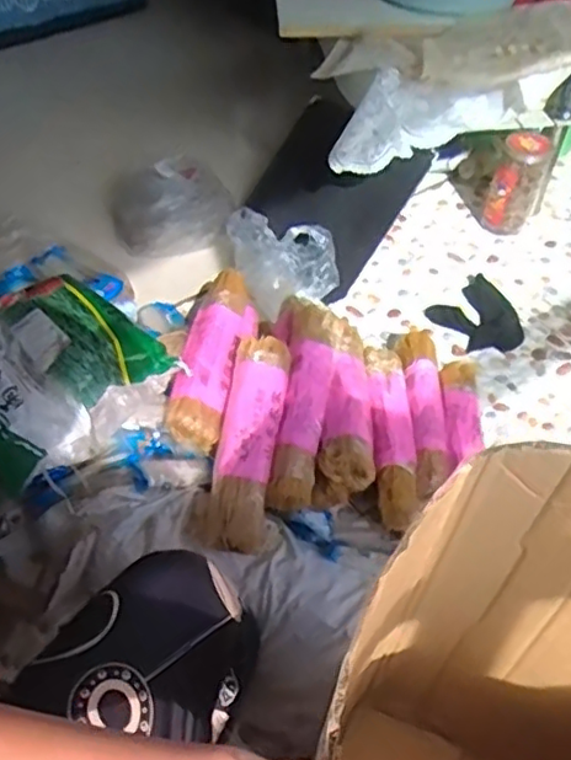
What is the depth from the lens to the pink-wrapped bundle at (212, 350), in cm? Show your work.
Edge pixels: (240, 273), (178, 443)
Real size across the view ≈ 29.9 cm
Apparent size = sqrt((240 - 178)^2 + (443 - 273)^2) = 181 px
Focal length ≈ 720 px
Depth = focal length * real size / apparent size = 720 * 29.9 / 181 = 118.9 cm
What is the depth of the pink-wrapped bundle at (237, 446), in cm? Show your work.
Edge pixels: (258, 337), (227, 550)
Real size across the view ≈ 32.3 cm
Apparent size = sqrt((258 - 227)^2 + (550 - 337)^2) = 215 px
Depth = focal length * real size / apparent size = 720 * 32.3 / 215 = 108.2 cm
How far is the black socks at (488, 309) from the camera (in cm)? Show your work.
Edge pixels: (463, 287), (520, 345)
Real size across the view ≈ 16.3 cm
Apparent size = sqrt((520 - 463)^2 + (345 - 287)^2) = 81 px
Depth = focal length * real size / apparent size = 720 * 16.3 / 81 = 144.9 cm
